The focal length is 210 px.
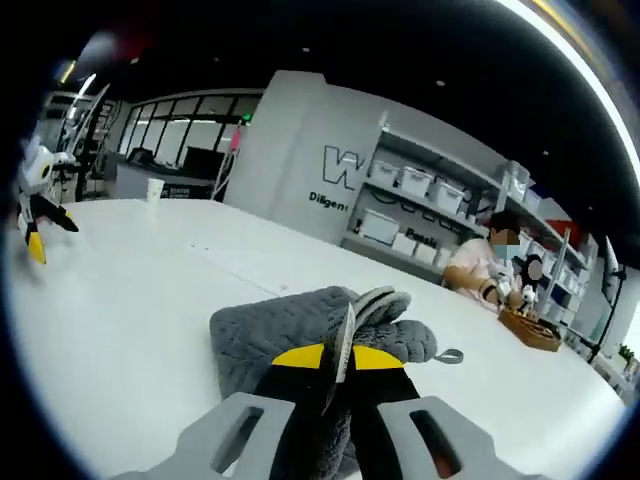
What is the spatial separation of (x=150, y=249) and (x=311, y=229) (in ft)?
7.82

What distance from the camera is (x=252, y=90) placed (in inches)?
105.85

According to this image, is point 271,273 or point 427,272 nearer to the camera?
point 271,273

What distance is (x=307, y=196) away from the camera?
2.61 meters

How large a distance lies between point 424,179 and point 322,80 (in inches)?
76.42

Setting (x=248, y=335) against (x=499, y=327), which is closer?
(x=248, y=335)

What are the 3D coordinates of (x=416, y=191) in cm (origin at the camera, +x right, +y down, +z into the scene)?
(80.9, -55.1, 186.7)

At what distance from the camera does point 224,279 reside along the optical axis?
345 mm

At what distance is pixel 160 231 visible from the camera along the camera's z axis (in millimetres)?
398

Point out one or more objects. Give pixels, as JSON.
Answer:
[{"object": "towel", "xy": [290, 335]}]

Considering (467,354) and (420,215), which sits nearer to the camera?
(467,354)

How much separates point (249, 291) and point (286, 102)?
2806mm

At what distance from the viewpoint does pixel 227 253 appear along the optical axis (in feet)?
1.50

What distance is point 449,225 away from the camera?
2.45 metres

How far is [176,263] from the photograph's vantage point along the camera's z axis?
314 millimetres

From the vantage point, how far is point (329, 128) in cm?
241.6

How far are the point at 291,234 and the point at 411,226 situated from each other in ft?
6.58

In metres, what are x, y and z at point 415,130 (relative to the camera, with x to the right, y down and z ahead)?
(1.093, -1.555, 2.306)
